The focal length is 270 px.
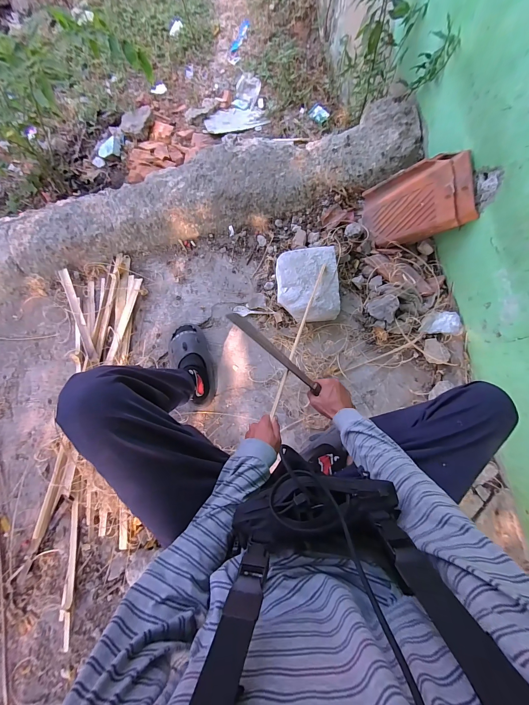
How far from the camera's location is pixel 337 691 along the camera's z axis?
0.782ft

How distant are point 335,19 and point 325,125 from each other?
2.238 feet

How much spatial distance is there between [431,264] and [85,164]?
77.50 inches

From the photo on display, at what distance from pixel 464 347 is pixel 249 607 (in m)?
0.926

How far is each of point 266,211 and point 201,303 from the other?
419 millimetres

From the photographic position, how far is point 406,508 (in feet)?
1.420

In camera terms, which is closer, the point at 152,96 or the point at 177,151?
the point at 177,151

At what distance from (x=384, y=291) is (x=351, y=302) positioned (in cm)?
11.2

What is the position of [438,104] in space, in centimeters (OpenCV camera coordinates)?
(53.2, -76.1, 84.3)

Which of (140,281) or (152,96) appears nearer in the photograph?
(140,281)

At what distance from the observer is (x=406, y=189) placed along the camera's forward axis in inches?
34.01

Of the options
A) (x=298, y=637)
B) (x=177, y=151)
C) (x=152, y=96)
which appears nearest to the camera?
(x=298, y=637)

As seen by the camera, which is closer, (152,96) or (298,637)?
(298,637)

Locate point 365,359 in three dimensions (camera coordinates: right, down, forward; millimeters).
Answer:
(342, 25, 935)

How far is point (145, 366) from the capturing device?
3.048ft

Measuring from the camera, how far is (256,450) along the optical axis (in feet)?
1.684

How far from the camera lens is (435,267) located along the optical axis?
3.090ft

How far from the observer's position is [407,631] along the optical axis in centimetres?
29.6

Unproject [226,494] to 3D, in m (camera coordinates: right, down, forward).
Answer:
(-0.065, 0.243, 0.470)

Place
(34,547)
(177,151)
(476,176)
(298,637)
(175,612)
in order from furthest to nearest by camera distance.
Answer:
1. (177,151)
2. (34,547)
3. (476,176)
4. (175,612)
5. (298,637)

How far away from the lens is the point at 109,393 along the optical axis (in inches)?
15.34

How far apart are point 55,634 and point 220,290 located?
1190 millimetres

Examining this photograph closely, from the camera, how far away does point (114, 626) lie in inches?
13.42
